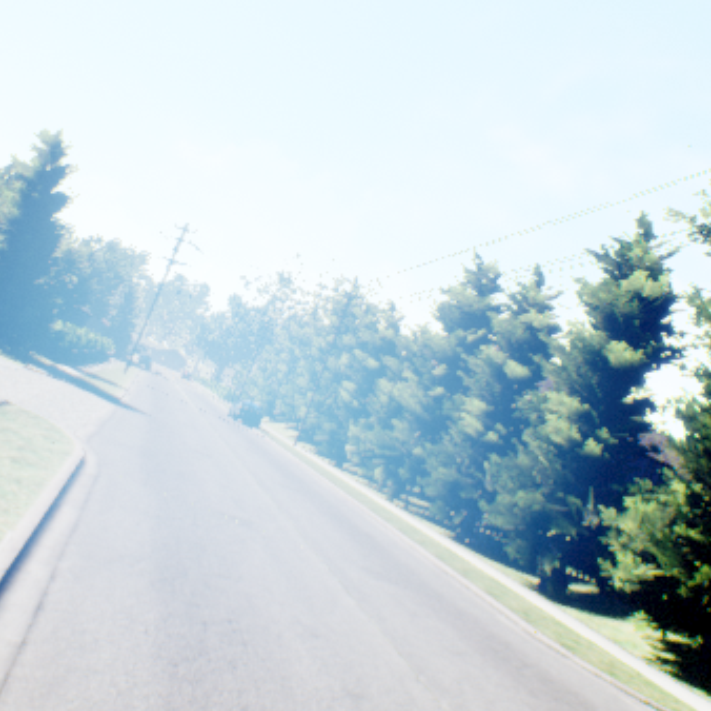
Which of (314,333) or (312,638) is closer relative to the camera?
(312,638)

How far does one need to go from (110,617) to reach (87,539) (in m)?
1.94

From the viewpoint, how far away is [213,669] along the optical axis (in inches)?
224

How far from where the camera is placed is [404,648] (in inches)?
350

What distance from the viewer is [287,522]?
14241 mm

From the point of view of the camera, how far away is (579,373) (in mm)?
22885

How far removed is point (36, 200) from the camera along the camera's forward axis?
89.0 ft

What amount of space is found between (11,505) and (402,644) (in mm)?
5008

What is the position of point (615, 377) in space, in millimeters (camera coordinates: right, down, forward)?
(7416, 470, 22024)

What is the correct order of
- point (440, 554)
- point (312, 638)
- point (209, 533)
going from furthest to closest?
1. point (440, 554)
2. point (209, 533)
3. point (312, 638)

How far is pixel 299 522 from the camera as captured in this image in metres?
15.0

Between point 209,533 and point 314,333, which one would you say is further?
point 314,333

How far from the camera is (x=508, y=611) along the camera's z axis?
14.8 metres

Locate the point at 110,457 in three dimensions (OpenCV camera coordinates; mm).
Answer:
(-4773, 1956, 12707)

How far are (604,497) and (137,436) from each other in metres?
13.5

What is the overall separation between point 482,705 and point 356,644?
1.39 meters

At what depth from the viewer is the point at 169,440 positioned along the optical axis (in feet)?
64.0

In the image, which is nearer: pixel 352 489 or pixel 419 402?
pixel 352 489

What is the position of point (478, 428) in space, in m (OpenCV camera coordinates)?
(4.21, 2.48, 26.57)

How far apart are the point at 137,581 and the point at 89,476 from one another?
13.8ft

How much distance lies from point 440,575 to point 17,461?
10.5 meters

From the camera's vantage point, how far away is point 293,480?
76.7ft

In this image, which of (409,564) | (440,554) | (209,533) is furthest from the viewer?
(440,554)
